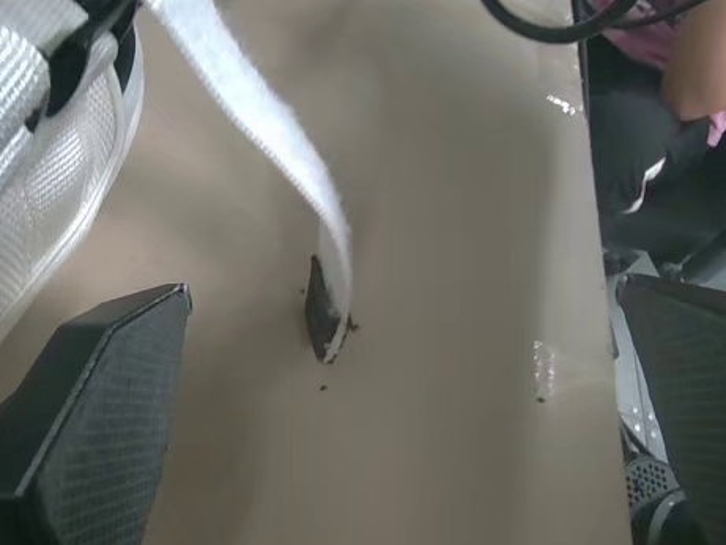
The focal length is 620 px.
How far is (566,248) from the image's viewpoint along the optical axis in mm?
257

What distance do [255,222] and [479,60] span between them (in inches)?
7.14

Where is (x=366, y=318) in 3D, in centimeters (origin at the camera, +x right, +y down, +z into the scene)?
(0.1, 1.4, 18.4)

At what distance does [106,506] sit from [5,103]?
5.0 cm

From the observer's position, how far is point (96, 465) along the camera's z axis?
0.067 m

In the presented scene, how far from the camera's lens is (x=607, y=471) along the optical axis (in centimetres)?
19.4

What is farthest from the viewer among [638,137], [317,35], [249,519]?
[638,137]

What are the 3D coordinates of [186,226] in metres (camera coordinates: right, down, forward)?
(-0.049, -0.013, 0.176)

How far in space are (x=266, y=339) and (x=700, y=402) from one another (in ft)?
0.358

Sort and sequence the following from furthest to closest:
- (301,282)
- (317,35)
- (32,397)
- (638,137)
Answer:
(638,137) > (317,35) > (301,282) > (32,397)

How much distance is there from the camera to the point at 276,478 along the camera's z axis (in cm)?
14.2

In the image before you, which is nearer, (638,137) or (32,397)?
(32,397)

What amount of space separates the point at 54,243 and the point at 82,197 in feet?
0.043

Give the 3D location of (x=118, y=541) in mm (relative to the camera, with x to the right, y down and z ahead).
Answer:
(-28, 31, 72)

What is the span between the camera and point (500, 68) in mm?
320

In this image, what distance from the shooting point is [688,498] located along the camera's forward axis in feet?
0.271

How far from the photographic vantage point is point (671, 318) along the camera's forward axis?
89 millimetres

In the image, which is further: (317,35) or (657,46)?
(657,46)

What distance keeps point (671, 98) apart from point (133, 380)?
3.425 ft

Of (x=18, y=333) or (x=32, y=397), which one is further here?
(x=18, y=333)

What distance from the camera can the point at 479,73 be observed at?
308mm

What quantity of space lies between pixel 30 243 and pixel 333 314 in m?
0.076

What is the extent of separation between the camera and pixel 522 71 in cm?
32.7
